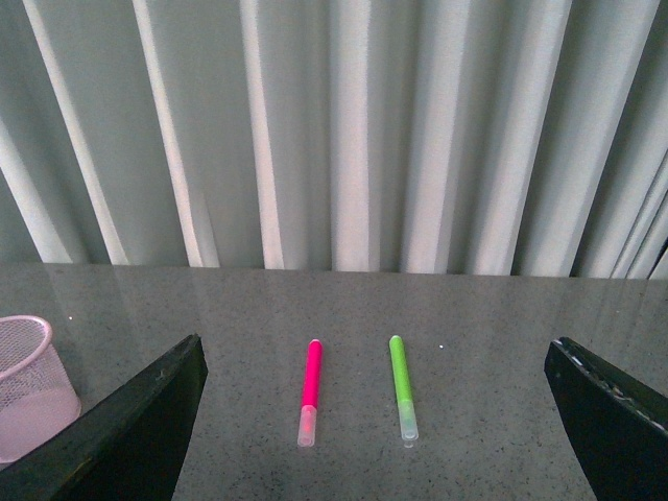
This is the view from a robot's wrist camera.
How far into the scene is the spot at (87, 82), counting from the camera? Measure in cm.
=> 52.9 cm
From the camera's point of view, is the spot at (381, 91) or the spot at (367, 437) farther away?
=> The spot at (381, 91)
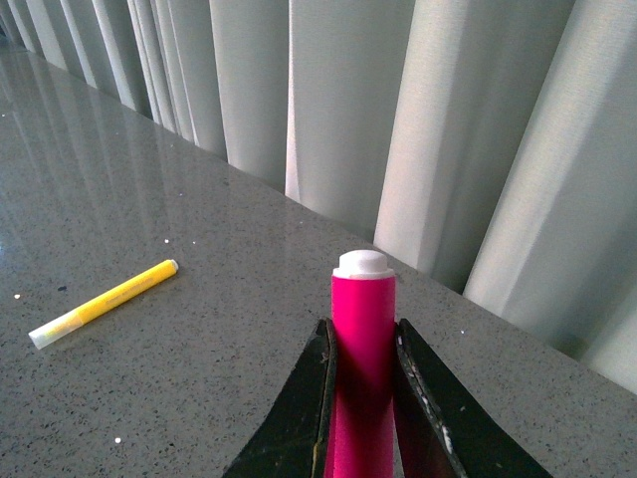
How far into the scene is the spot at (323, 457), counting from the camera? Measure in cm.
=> 6.4 cm
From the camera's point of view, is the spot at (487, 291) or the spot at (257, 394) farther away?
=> The spot at (487, 291)
